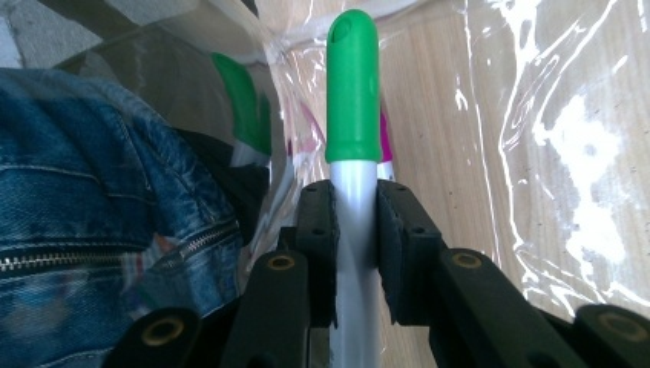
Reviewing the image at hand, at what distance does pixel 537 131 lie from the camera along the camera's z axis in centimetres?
18.0

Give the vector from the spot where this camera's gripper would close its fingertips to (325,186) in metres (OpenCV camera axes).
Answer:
(-0.008, -0.006, 0.000)

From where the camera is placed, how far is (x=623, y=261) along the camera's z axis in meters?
0.180

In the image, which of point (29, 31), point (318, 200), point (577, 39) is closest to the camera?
point (318, 200)

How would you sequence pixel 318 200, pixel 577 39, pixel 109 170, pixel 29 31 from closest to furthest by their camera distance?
1. pixel 318 200
2. pixel 577 39
3. pixel 109 170
4. pixel 29 31

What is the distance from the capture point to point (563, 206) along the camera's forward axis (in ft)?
0.597

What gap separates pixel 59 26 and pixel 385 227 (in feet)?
3.659

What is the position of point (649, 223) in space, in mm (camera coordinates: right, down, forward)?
(172, 21, 176)

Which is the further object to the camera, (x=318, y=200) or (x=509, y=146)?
(x=509, y=146)

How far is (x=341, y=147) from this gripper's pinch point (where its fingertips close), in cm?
1.9

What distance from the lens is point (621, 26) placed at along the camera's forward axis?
169 mm

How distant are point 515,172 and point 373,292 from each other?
13.0 cm

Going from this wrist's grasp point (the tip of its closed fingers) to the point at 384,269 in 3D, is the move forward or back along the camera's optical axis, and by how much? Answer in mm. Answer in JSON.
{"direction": "back", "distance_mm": 20}

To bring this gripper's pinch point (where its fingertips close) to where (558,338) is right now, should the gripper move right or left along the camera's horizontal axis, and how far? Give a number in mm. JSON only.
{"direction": "right", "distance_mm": 27}

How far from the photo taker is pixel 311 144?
0.202 meters

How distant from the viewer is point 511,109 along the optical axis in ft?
0.594

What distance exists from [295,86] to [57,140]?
0.158 metres

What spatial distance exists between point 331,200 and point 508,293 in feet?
0.172

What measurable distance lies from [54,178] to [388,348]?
226 millimetres

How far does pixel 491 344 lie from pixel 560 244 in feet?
0.564

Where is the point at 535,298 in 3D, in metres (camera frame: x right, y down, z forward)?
(0.122, 0.066, 0.190)

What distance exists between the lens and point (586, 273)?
0.603 ft

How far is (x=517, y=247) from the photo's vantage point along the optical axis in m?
0.189

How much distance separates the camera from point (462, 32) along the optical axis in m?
0.181

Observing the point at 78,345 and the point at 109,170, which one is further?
the point at 109,170

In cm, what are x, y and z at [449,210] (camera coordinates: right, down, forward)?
(7.3, 1.6, 19.3)

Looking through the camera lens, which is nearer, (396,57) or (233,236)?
(396,57)
